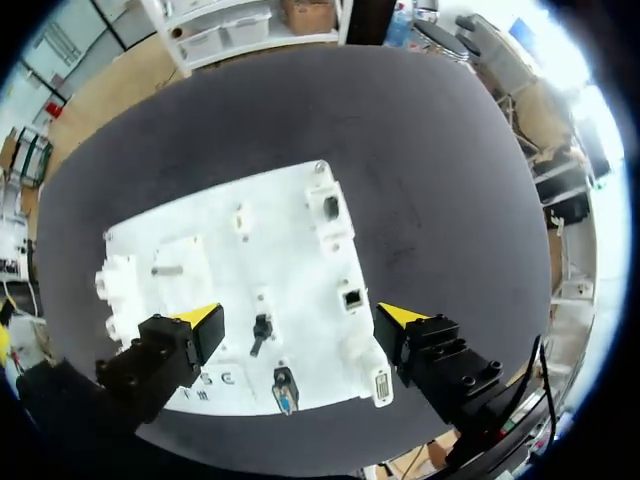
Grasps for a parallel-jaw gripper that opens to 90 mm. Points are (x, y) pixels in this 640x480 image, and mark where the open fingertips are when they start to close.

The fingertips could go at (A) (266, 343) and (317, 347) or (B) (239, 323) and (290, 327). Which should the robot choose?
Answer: B

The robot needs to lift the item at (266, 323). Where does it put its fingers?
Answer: [[244, 328], [285, 329]]

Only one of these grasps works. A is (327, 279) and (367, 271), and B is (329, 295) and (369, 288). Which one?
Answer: B

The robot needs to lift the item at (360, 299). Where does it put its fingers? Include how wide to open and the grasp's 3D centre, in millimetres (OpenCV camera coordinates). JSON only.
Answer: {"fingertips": [[325, 301], [374, 291]], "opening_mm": 46, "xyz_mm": [38, 56, 182]}

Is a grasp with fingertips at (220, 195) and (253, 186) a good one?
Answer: No

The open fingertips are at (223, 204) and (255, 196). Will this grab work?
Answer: No

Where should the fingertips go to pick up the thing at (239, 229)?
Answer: [[225, 225], [258, 218]]

